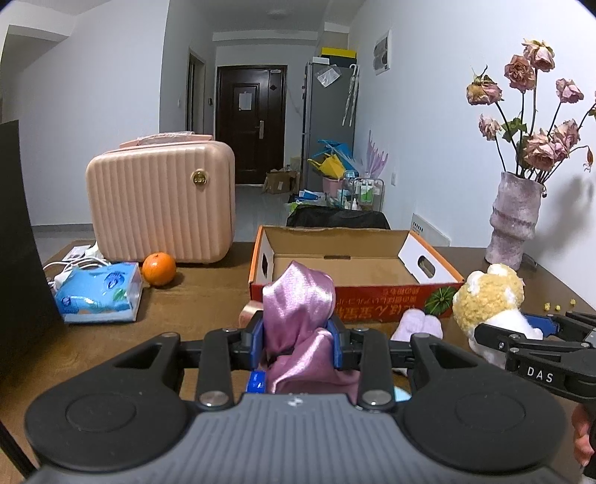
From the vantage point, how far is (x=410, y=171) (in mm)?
1591

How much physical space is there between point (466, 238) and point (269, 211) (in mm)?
2656

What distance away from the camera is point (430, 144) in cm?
133.2

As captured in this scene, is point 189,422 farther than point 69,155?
No

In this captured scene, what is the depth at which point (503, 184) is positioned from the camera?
1.751 feet

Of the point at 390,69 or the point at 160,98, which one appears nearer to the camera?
the point at 390,69

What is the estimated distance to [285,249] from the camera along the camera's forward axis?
581mm

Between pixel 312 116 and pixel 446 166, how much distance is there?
76.04 inches

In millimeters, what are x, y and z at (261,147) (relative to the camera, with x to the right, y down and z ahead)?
(-598, -1722, 4493)

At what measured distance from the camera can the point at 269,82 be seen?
4015 millimetres

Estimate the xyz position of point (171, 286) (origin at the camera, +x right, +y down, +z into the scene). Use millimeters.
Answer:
(-222, 67, 458)

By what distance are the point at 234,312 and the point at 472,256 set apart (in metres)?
0.609

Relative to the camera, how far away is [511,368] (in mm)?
139

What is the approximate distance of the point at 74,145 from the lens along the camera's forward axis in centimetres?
215.6

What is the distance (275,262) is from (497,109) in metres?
1.003

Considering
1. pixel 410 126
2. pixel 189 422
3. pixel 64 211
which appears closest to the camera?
pixel 189 422

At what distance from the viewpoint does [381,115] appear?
6.599ft

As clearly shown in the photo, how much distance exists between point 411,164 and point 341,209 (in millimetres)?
644

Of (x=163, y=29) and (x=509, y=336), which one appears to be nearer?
(x=509, y=336)

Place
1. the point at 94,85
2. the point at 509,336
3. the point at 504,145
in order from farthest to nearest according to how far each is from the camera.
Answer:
1. the point at 94,85
2. the point at 504,145
3. the point at 509,336

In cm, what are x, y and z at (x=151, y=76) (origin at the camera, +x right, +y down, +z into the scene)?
(-139.2, -165.2, 201.3)

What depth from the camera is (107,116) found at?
2104mm

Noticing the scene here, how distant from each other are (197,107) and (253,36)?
1.541 meters
